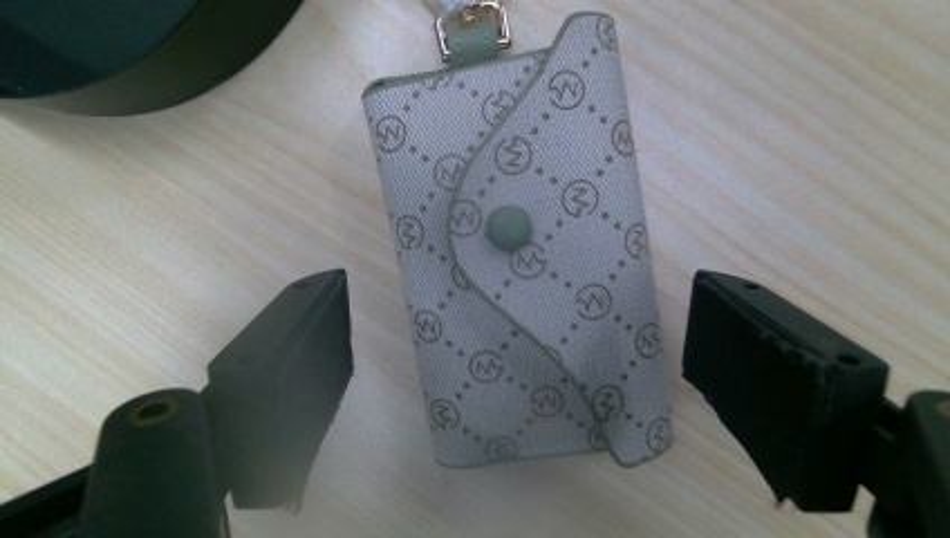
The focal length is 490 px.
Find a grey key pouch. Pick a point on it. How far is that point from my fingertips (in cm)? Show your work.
Where the fingertips would meet: pixel (512, 296), depth ≈ 11.2 cm
Grey key pouch: pixel (520, 225), depth ≈ 11.0 cm
Ahead = object depth - fingertip depth = 11.0 - 11.2 = -0.2 cm
Right of the fingertips ≈ 0.2 cm
Down from the fingertips ≈ -1.6 cm
Total distance = √(ahead² + right² + down²) = √((-0.2)² + 0.2² + (-1.6)²) = 1.6 cm
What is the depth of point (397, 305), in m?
0.145
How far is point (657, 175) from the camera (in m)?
0.134
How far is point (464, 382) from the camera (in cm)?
12.5
